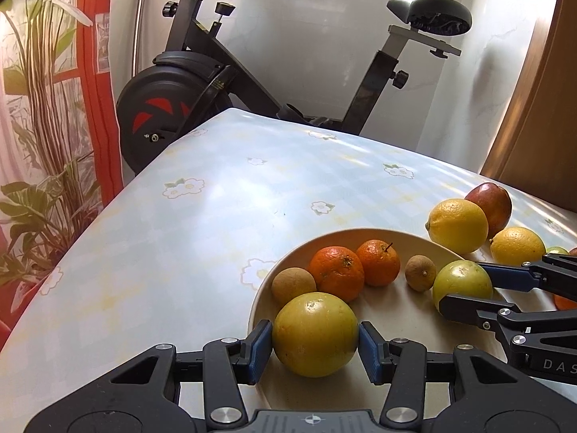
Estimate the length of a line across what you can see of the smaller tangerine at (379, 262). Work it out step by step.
True size ≈ 3.6 cm
Opposite edges: (372, 240), (387, 285)
Size in the image = √((387 - 372)² + (285 - 240)²) = 47 px
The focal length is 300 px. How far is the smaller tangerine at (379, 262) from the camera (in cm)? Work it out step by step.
Depth = focal length × true size / size in the image = 300 × 3.6 / 47 = 23.0 cm
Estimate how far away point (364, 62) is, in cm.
90.3
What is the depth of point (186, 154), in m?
0.345
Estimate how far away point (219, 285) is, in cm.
20.9
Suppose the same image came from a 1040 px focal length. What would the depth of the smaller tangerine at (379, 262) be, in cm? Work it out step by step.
Depth = focal length × true size / size in the image = 1040 × 3.6 / 47 = 79.7 cm
